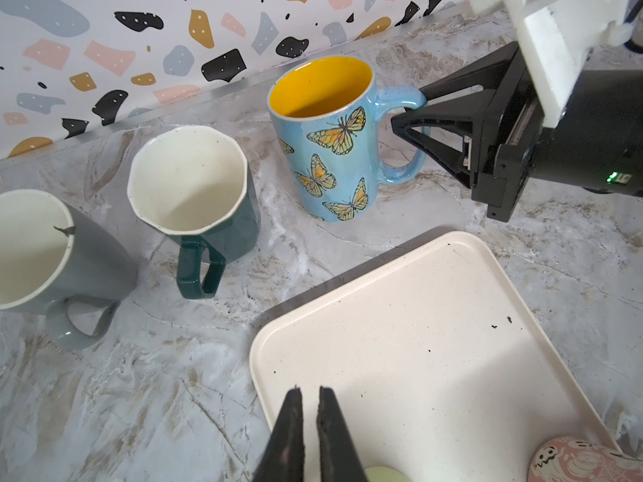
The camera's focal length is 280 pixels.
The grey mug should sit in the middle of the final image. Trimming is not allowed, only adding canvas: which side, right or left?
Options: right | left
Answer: left
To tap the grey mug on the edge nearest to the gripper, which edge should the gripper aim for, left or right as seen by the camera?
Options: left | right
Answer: right
